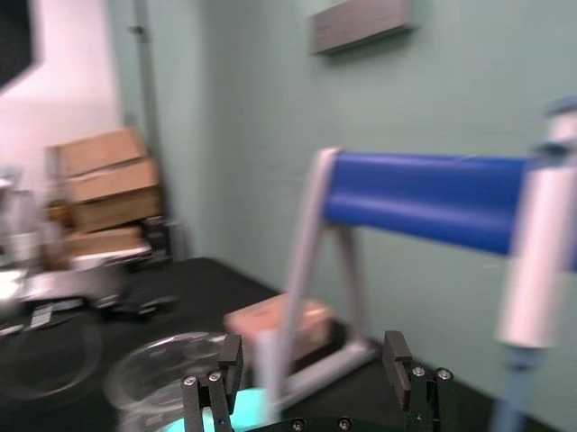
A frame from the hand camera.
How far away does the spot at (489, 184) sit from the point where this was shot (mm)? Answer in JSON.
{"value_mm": 247}
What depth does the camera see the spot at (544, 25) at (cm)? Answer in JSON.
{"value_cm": 51.3}
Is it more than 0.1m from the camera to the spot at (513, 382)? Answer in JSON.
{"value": true}
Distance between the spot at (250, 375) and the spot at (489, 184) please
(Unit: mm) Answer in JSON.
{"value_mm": 344}
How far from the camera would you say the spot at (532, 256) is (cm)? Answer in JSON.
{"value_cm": 19.7}
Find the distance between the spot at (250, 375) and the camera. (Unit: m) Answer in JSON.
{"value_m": 0.436}
